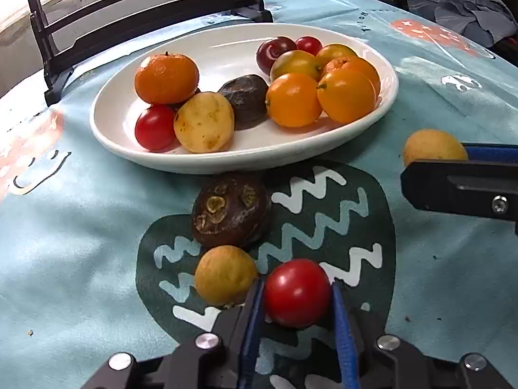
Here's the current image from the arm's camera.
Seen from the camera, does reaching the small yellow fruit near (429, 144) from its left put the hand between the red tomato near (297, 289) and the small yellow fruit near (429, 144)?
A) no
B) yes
B)
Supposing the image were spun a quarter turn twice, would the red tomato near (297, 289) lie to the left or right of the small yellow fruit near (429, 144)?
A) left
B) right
B)
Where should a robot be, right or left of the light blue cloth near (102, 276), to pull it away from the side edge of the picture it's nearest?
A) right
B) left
A)
